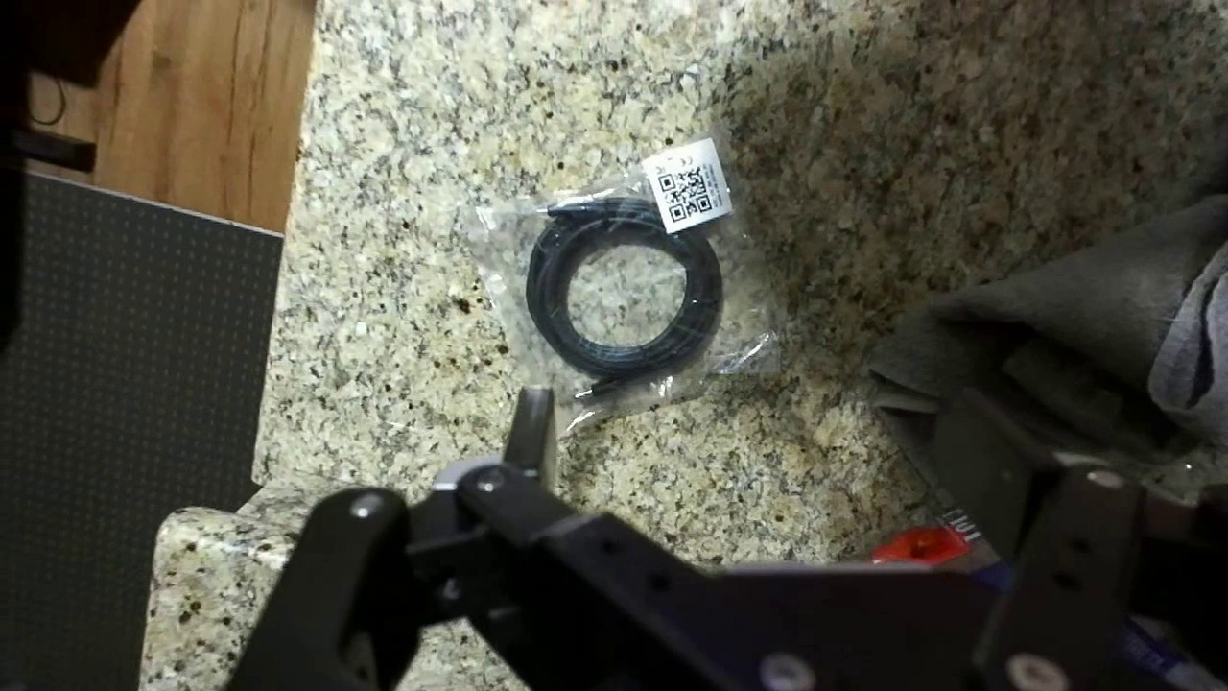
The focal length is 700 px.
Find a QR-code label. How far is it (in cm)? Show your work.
Pixel: (684, 171)
Edge pixels: (675, 148), (701, 222)
Apparent span = √((701 − 675)² + (222 − 148)²) = 78 px
Physical span ≈ 5.1 cm
Distance from the camera = focal length × physical span ÷ apparent span = 700 × 5.1 ÷ 78 = 45.8 cm
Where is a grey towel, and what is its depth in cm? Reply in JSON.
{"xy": [1089, 337], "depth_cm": 43.4}
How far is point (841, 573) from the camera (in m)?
0.097
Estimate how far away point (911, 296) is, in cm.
50.2
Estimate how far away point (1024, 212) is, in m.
0.488
